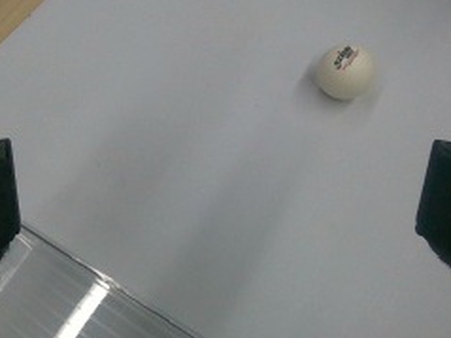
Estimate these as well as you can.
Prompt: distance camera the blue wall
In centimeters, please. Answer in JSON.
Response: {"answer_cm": null}

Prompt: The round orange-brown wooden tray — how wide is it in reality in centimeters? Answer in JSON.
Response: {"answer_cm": null}

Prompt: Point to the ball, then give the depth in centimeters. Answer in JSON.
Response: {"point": [346, 70], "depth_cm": 28.5}

